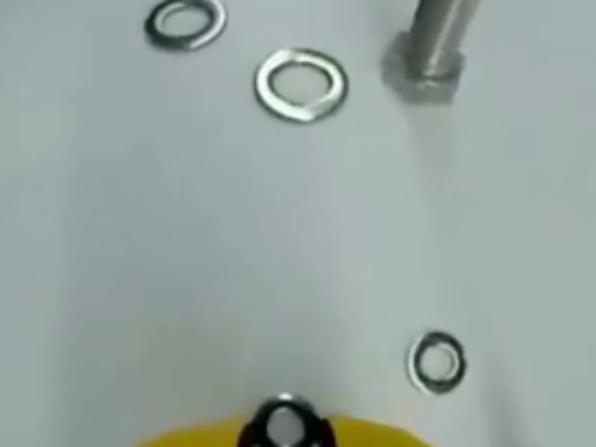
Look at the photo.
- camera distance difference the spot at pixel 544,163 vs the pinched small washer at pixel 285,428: 4.1 cm
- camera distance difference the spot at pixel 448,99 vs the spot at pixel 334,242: 2.6 cm
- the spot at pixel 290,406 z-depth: 12.7 cm
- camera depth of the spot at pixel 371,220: 15.2 cm
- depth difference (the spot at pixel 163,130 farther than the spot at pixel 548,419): 3.7 cm
